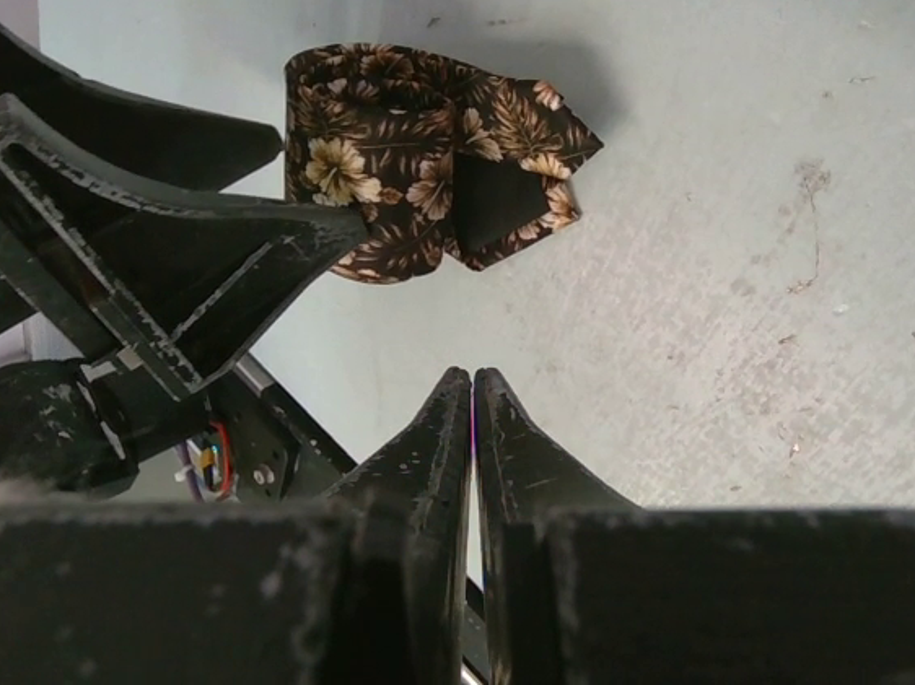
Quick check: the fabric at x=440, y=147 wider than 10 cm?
No.
